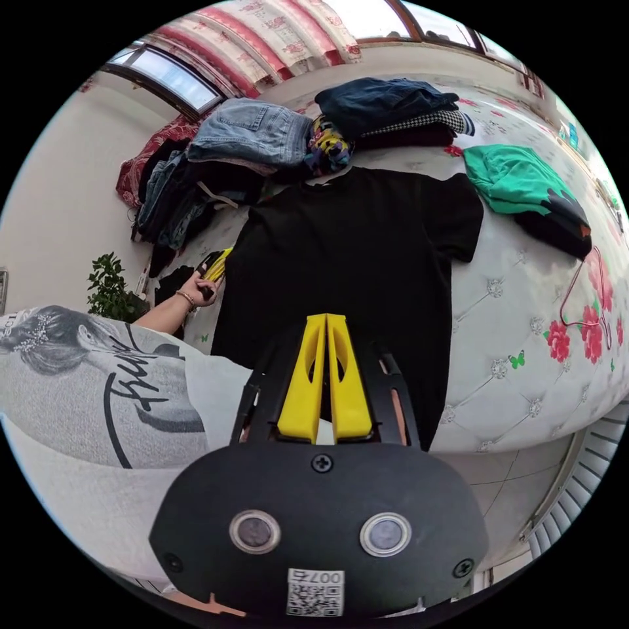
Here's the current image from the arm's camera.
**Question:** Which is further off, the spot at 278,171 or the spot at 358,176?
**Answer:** The spot at 278,171

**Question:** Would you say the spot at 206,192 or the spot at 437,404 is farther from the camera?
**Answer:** The spot at 206,192

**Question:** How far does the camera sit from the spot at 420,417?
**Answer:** Around 24.7 cm

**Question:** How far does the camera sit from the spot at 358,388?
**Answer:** Around 7.2 cm

